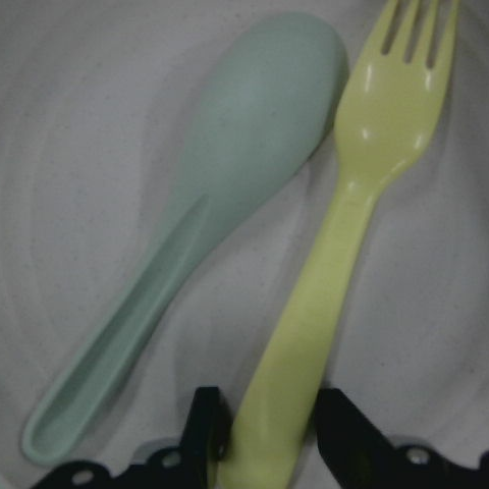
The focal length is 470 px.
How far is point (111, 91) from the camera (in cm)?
14.3
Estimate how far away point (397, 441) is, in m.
0.121
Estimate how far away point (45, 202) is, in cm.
14.6
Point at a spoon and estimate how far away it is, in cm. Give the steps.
Location: (266, 106)
Edge pixels: (24, 428), (327, 25)
Size in the image = sqrt((327 - 24)^2 + (428 - 25)^2) = 504 px
Actual size ≈ 15.2 cm
Depth = focal length * actual size / size in the image = 470 * 15.2 / 504 = 14.2 cm
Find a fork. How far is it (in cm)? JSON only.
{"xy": [394, 92], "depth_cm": 13.0}
